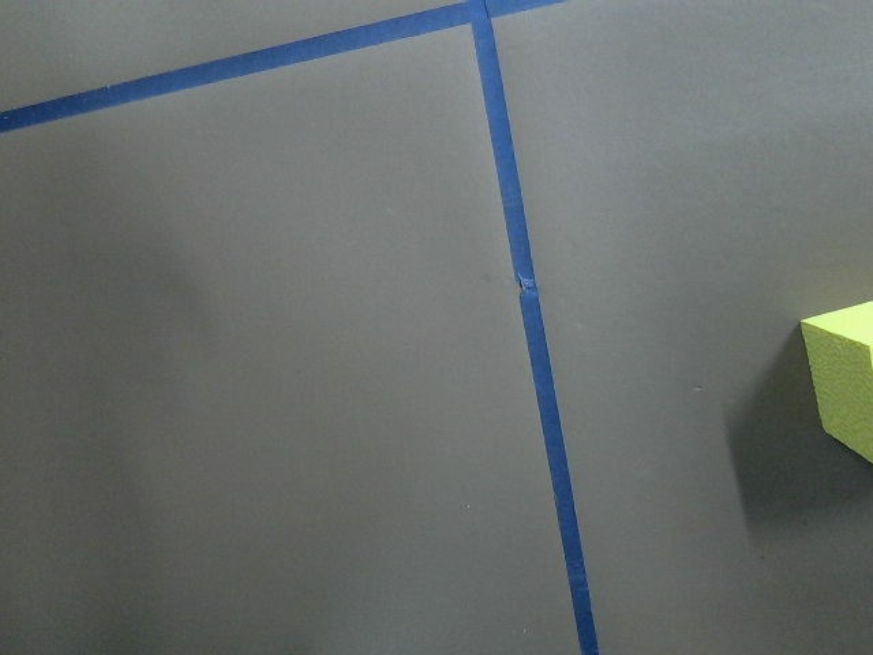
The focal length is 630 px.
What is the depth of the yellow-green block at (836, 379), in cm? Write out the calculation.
True size: about 6.2 cm
Opposite edges: (836, 311), (836, 438)
Apparent size = 438 - 311 = 127 px
Distance = focal length * true size / apparent size = 630 * 6.2 / 127 = 30.8 cm
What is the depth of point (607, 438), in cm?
33.3
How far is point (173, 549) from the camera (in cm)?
35.9
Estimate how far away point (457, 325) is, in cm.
32.7
